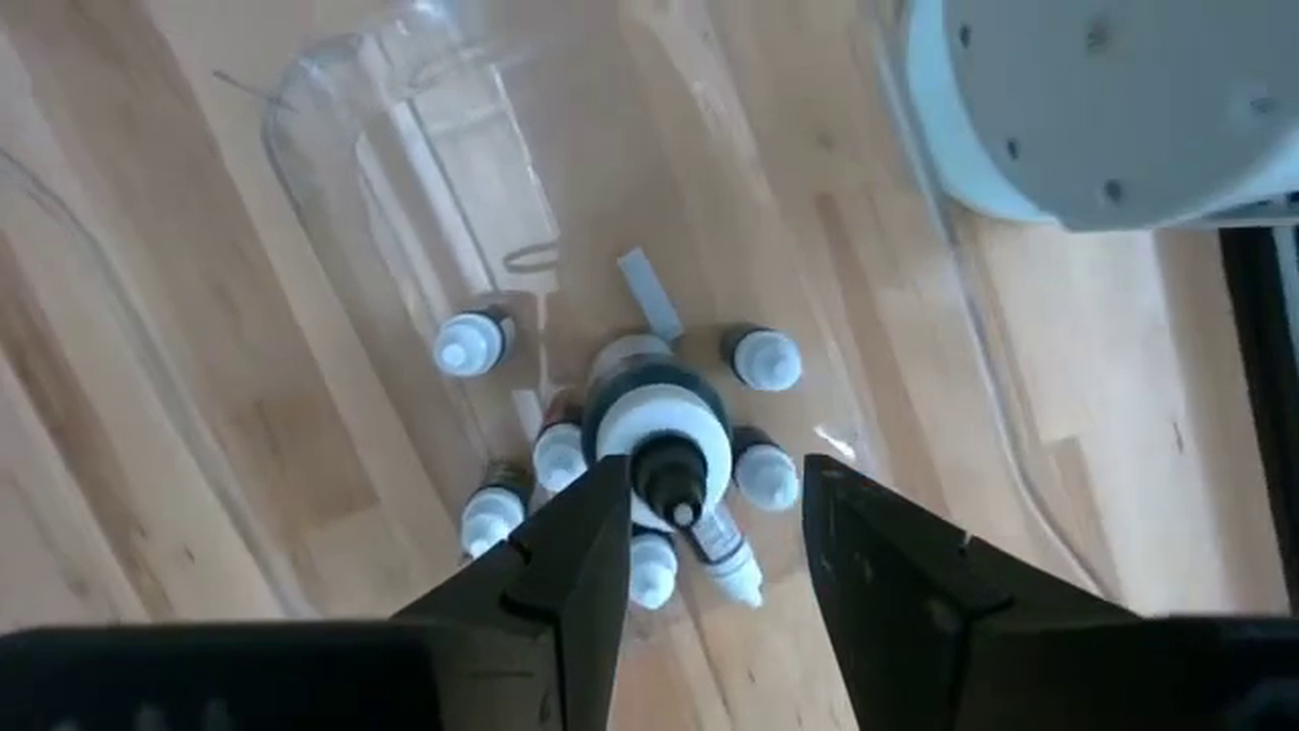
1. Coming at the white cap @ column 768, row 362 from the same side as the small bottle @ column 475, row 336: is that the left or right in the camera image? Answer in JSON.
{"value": "left"}
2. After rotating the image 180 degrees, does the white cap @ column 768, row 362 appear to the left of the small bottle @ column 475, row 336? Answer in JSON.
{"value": "yes"}
